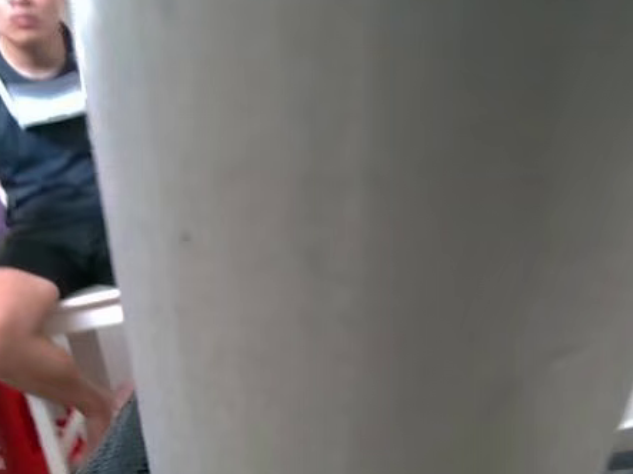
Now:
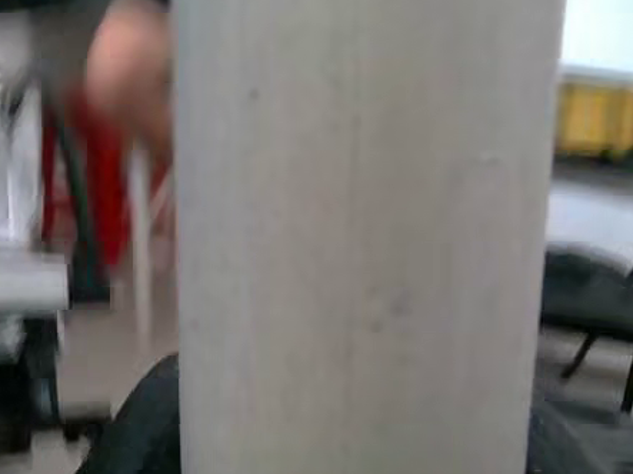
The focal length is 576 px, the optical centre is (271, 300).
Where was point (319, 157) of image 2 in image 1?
out of view
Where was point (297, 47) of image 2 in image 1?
out of view
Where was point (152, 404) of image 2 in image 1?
on the gripper
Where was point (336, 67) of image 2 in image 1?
out of view
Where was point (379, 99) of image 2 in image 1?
out of view
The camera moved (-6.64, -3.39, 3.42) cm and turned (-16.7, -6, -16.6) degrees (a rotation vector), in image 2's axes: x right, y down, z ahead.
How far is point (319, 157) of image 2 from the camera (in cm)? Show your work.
In image 1: out of view, so can't triangulate
Depth ≈ 5.2 cm
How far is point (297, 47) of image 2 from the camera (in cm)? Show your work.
In image 1: out of view, so can't triangulate
Depth ≈ 5.2 cm
